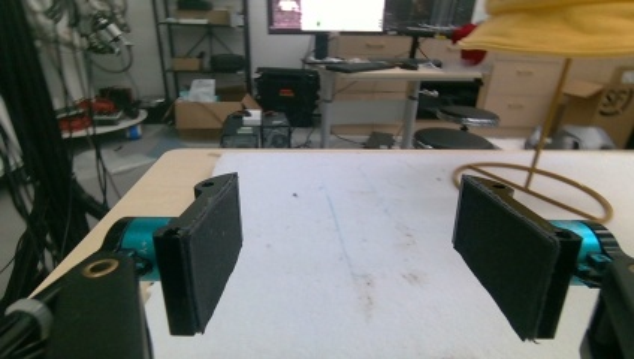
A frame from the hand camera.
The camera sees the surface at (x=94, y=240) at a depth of 28.0cm.
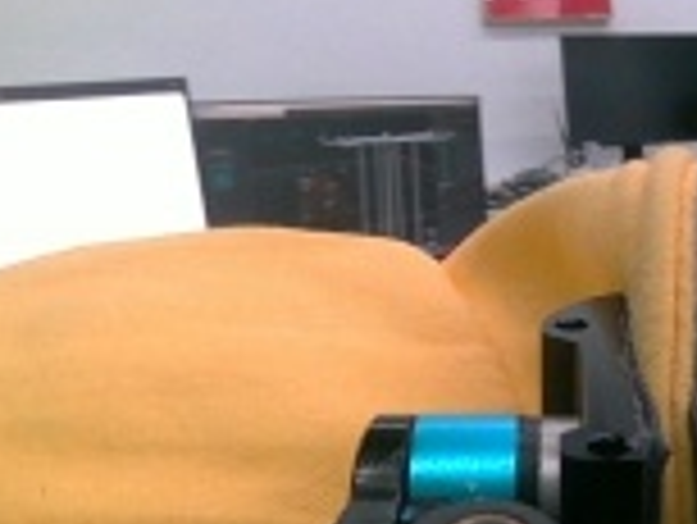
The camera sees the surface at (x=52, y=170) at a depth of 159.1cm.
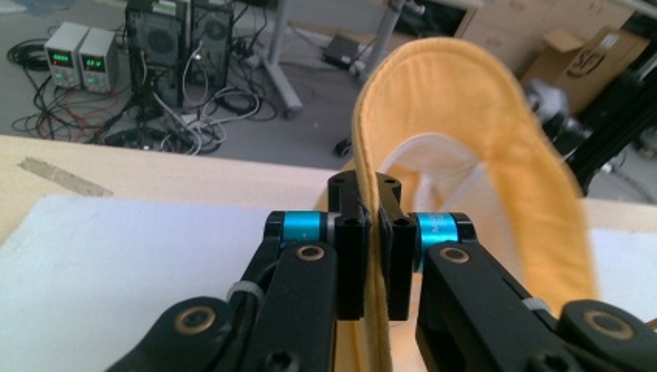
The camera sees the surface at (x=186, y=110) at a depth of 135.2cm.
